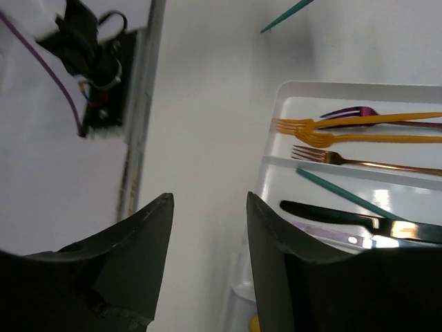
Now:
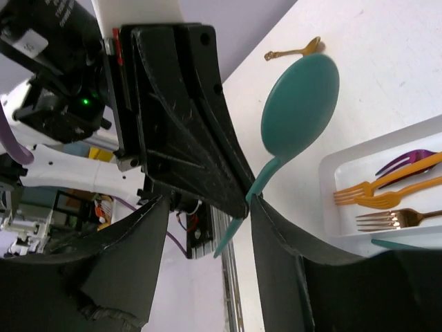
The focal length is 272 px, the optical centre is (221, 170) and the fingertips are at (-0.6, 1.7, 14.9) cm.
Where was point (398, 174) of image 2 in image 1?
[345, 121]
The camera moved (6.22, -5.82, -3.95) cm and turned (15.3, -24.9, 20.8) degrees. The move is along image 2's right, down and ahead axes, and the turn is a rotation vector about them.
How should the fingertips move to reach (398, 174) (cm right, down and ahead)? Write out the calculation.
Same point in image 1: (345, 121)
Lens distortion: small
Corrected for the turn = (345, 121) rotated by (-15.3, 24.9, -20.8) degrees = (500, 110)
Parallax in x = 500 − 398 = 102 px
Pixels from centre = 500 − 221 = 279 px
Depth = (focal length × move right − pixels from centre × move ahead) / parallax = (272 × 6.22 − 279 × (-3.95)) / 102 = (1691.84 − (-1102.05)) / 102 = 2793.89 / 102 = 27.4 cm
Right of the camera ≈ 18.2 cm
Down from the camera ≈ 0.5 cm
Offset = (right, down, depth) − fingertips = (18.2, 0.5, 27.4) − (-0.6, 1.7, 14.9) = (18.8, -1.2, 12.5) cm
Would the fingertips close on that exact spot? no
